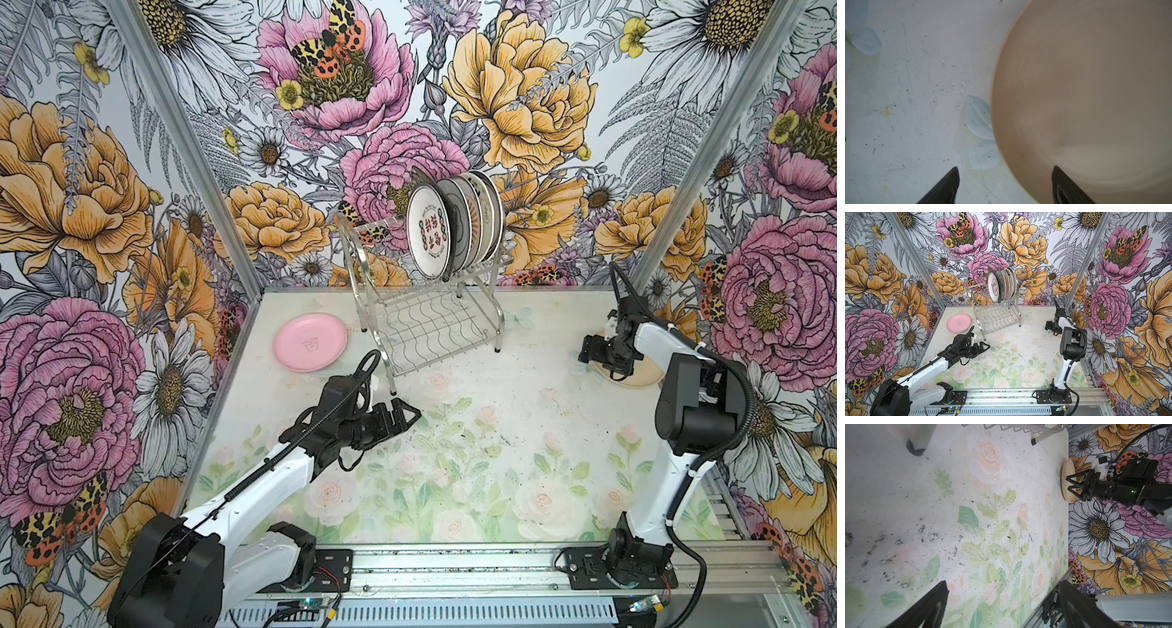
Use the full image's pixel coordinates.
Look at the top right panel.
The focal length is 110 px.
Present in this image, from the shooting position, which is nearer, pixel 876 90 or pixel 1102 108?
pixel 1102 108

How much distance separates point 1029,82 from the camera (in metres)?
0.12

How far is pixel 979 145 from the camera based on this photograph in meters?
0.13

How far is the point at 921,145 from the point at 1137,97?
0.23m

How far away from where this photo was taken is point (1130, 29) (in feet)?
0.31

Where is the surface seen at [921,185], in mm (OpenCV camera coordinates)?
(-112, 97, 153)

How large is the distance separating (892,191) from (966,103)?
16.8cm

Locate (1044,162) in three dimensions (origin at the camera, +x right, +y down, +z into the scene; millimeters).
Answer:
(42, 55, 123)

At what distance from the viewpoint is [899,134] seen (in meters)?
0.15

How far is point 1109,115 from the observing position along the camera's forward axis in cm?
10.6

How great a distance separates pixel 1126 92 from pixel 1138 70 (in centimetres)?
1.9

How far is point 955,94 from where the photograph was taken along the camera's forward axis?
0.13 metres

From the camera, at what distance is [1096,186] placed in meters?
0.12

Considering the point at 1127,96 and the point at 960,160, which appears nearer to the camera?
the point at 1127,96

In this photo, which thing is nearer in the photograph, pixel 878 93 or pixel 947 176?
pixel 947 176

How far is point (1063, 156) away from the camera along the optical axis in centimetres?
11.8

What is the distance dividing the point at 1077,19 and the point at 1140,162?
137mm
